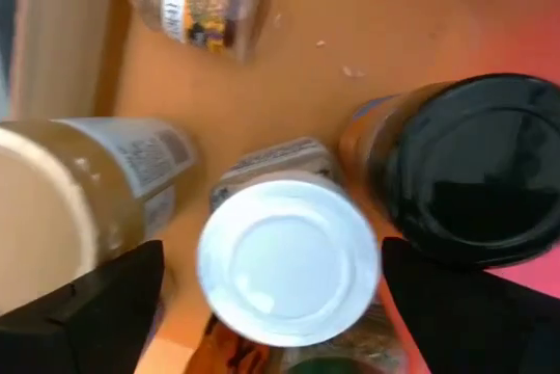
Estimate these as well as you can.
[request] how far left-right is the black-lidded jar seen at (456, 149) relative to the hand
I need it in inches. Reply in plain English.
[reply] Compared with the fingertips, the black-lidded jar seen at (456, 149) sits off to the side by 1.4in to the right.
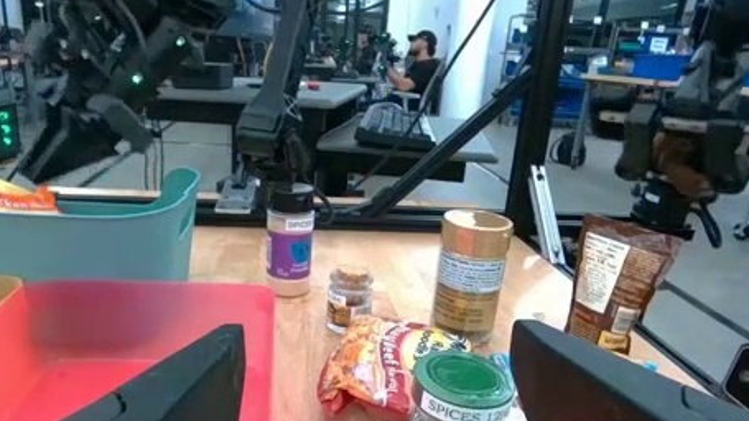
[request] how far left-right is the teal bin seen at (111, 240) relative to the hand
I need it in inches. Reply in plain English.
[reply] Compared with the fingertips, the teal bin seen at (111, 240) sits off to the side by 6.6in to the left.
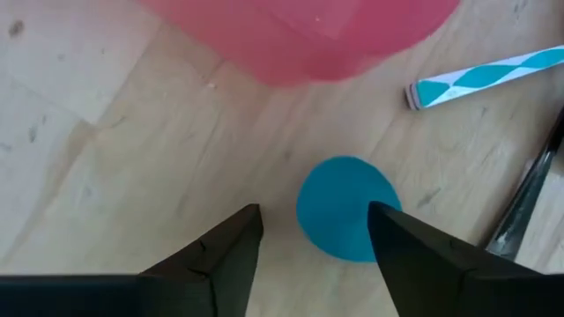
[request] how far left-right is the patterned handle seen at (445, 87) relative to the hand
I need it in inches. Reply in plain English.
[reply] Compared with the fingertips, the patterned handle seen at (445, 87) sits off to the side by 2.1in to the right.
